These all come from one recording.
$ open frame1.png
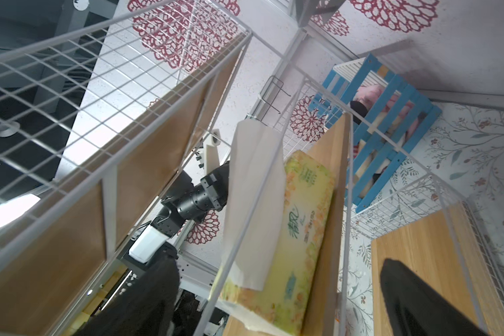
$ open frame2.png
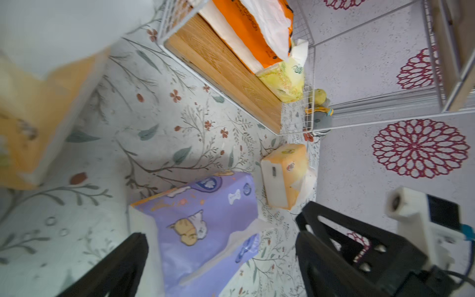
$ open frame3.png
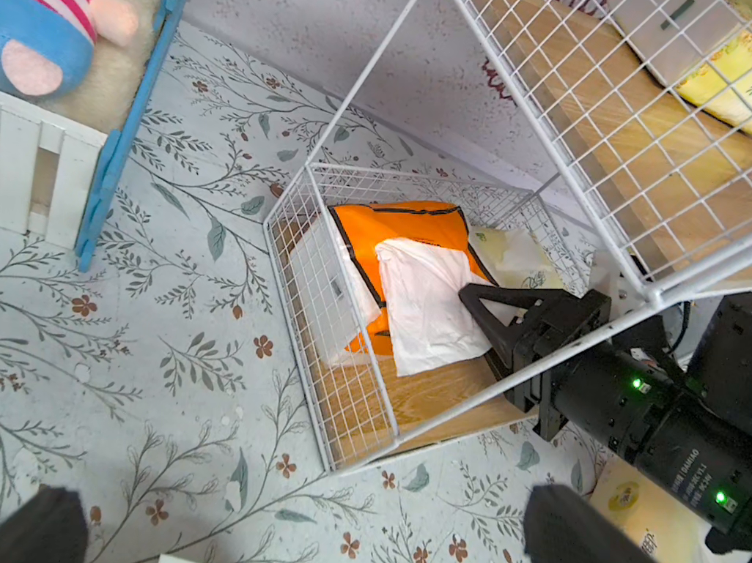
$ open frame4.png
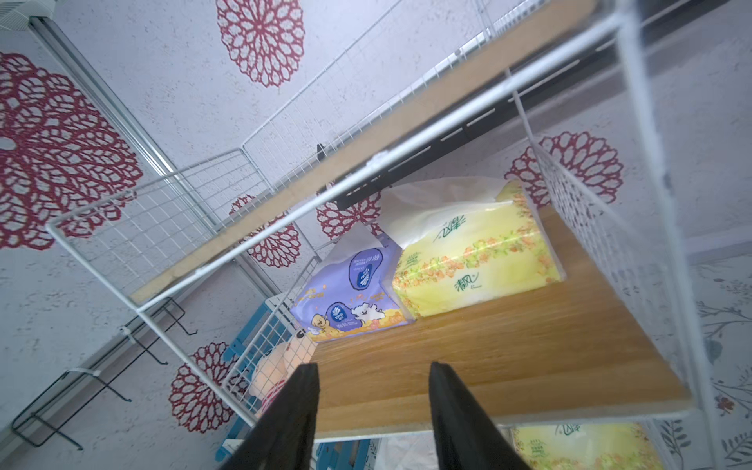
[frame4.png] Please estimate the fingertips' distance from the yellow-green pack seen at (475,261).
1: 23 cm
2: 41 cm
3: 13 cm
3
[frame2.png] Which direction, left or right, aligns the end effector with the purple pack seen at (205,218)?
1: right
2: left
2
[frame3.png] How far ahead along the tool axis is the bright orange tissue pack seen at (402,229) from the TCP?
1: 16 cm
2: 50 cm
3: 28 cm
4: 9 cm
3
